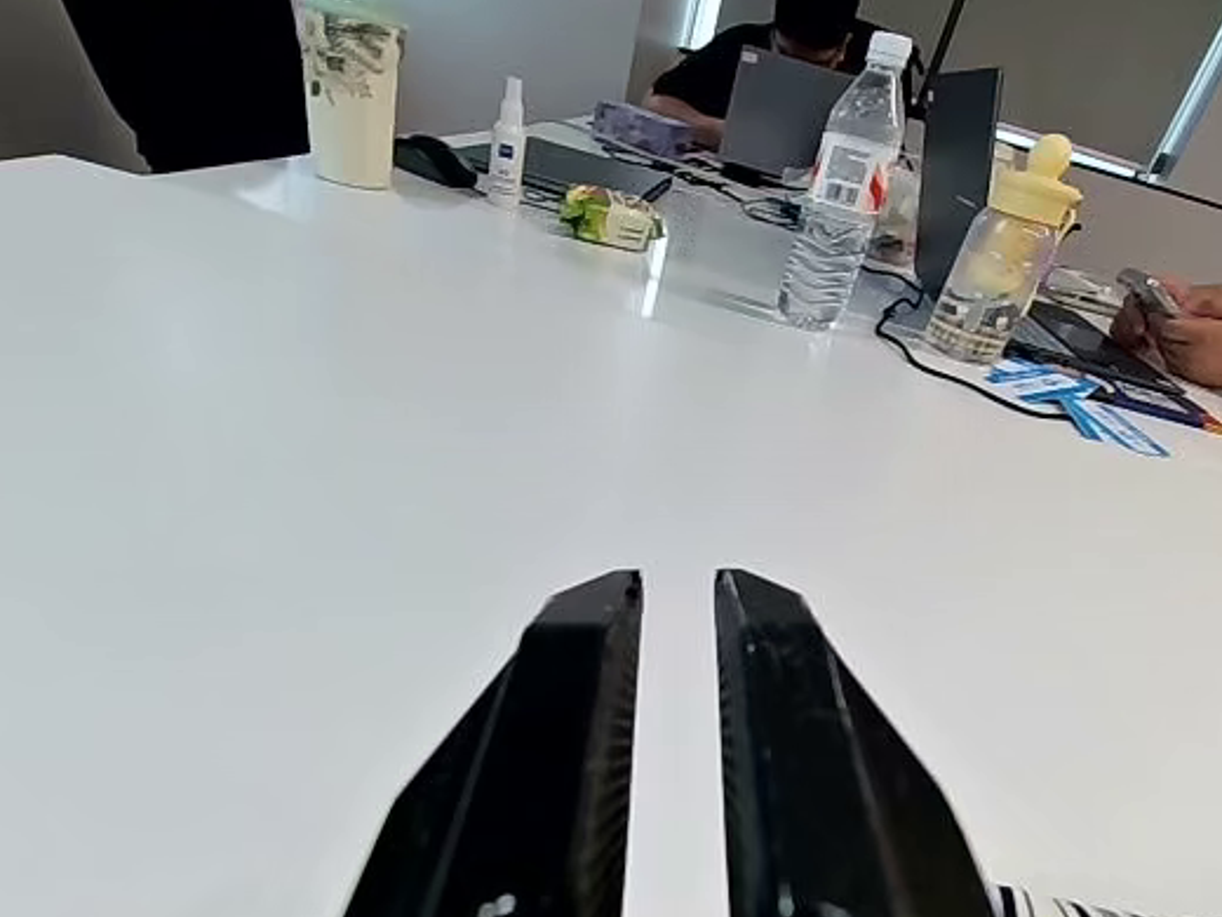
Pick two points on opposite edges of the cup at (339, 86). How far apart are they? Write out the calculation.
Physical size ≈ 7.3 cm
Opposite edges: (306, 86), (395, 86)
Size in the image = 395 - 306 = 89 px
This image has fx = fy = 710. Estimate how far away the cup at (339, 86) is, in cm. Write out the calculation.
Distance = focal length * physical size / size in the image = 710 * 7.3 / 89 = 58.2 cm
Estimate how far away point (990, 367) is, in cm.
63.7
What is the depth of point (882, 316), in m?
0.691
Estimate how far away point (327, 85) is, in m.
0.605
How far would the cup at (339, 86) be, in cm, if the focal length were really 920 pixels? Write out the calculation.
Distance = focal length * physical size / size in the image = 920 * 7.3 / 89 = 75.5 cm
